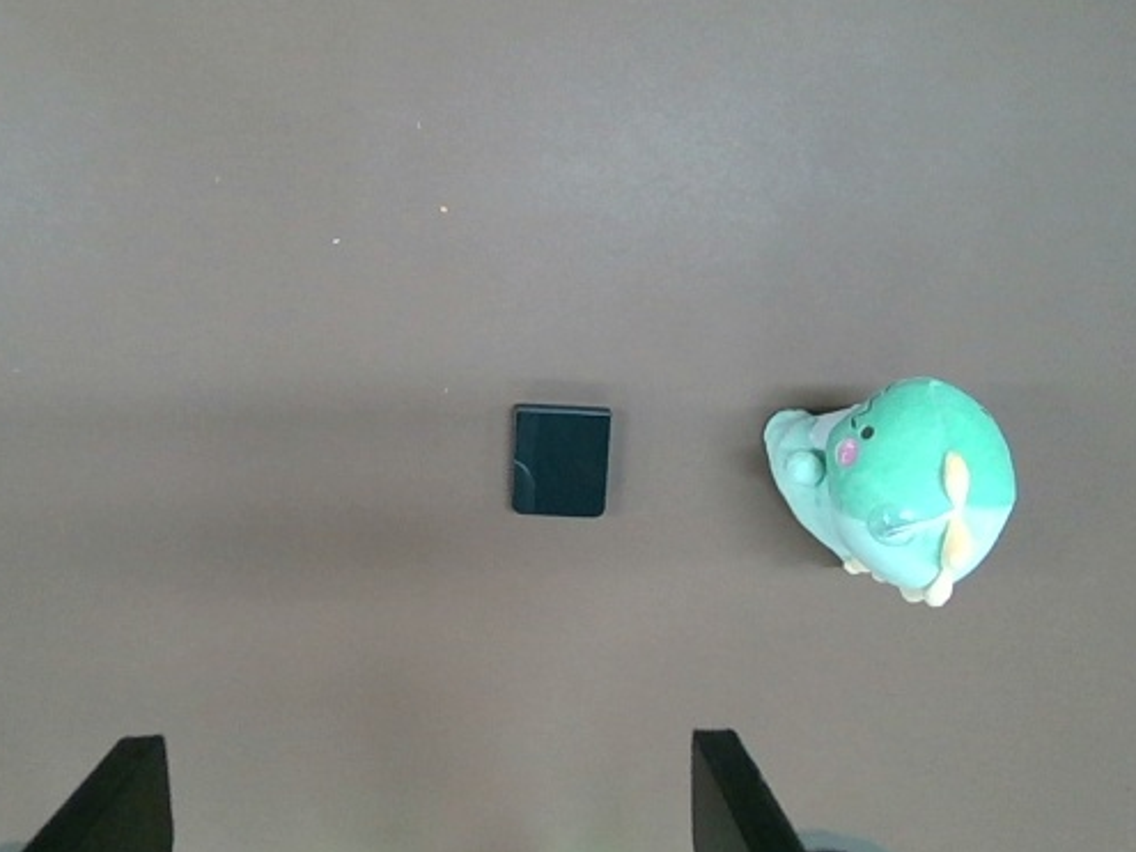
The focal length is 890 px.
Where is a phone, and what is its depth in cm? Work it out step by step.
Pixel: (561, 462)
Opposite edges: (559, 515), (562, 407)
Size in the image = √((562 - 559)² + (515 - 407)²) = 108 px
True size ≈ 8.2 cm
Distance from the camera = focal length · true size / size in the image = 890 · 8.2 / 108 = 67.6 cm
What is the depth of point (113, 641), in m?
0.731
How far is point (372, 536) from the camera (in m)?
0.700
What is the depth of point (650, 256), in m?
0.645
